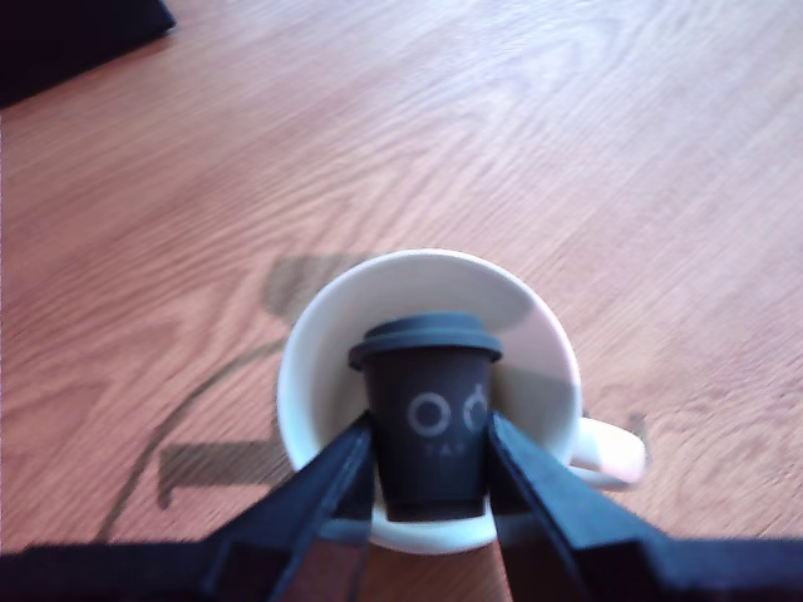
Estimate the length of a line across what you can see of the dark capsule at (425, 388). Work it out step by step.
Real span ≈ 4.1 cm
Edges: (425, 314), (425, 521)
Span in the image = 521 − 314 = 207 px
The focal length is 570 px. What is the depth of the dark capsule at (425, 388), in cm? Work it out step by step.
Depth = focal length × real span ÷ span in the image = 570 × 4.1 ÷ 207 = 11.3 cm
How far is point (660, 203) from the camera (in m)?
0.268
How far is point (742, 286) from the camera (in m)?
0.255
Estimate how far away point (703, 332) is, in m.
0.246
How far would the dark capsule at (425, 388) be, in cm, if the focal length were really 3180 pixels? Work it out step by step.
Depth = focal length × real span ÷ span in the image = 3180 × 4.1 ÷ 207 = 63.0 cm
